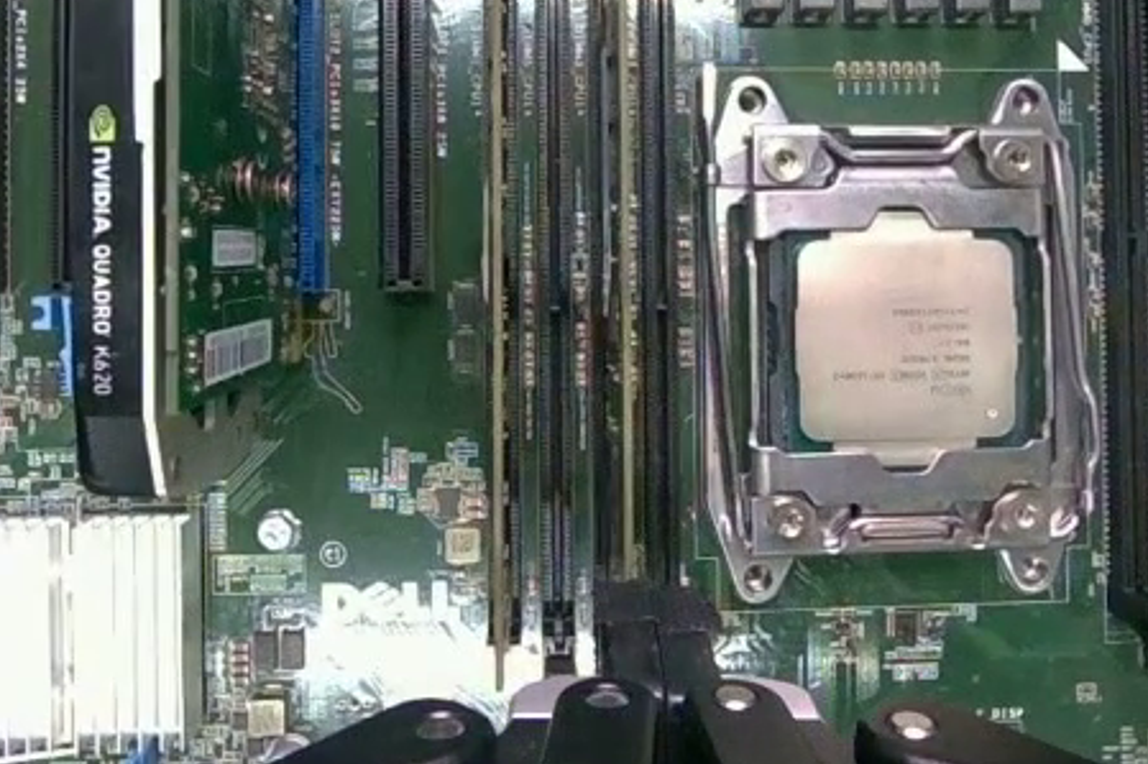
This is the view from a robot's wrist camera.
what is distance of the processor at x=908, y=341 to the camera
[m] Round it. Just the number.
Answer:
0.20
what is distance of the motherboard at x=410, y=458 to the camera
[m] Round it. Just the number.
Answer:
0.20
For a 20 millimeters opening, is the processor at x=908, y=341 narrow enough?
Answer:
No
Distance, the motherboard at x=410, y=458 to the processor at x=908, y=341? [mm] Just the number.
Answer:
99
